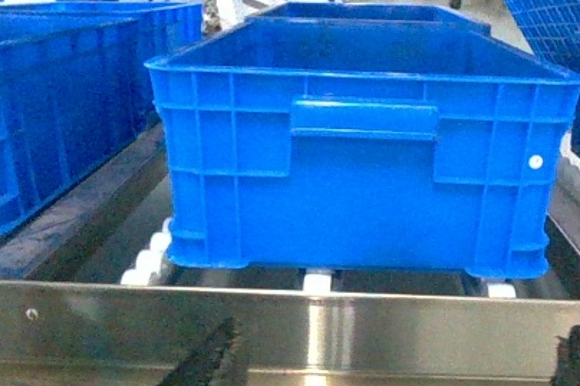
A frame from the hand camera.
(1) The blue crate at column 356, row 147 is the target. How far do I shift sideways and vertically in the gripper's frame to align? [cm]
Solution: You'd move 0.5 centimeters left and 9.8 centimeters down.
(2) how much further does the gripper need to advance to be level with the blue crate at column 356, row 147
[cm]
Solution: 31.3 centimeters more.
